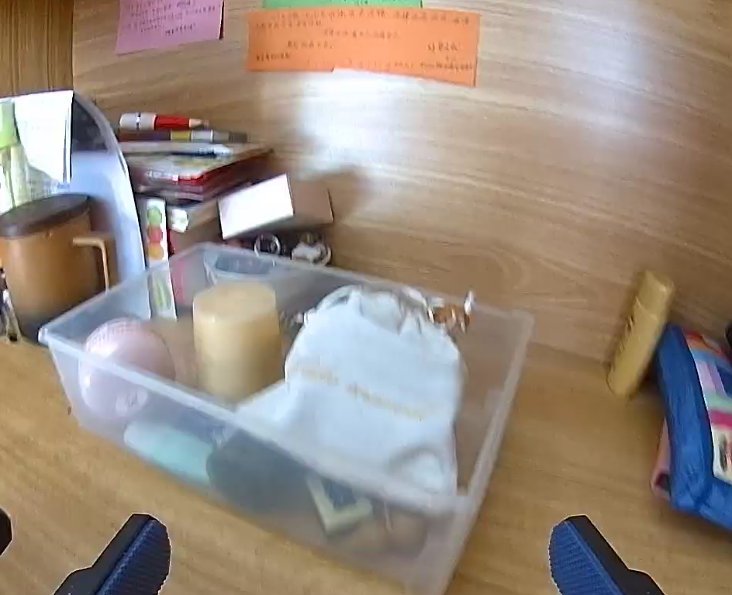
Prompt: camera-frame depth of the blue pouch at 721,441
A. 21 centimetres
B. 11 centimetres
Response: A

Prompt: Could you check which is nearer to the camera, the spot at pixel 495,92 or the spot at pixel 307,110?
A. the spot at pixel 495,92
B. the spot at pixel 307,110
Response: A

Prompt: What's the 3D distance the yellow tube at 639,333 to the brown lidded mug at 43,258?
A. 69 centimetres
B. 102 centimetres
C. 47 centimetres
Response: C

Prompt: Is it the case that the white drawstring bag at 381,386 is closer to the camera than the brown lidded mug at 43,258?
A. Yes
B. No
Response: A

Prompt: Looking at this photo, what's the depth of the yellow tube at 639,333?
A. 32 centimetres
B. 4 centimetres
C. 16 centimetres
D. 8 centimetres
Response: A

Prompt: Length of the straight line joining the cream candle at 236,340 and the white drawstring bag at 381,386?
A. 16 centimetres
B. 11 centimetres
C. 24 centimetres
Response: B

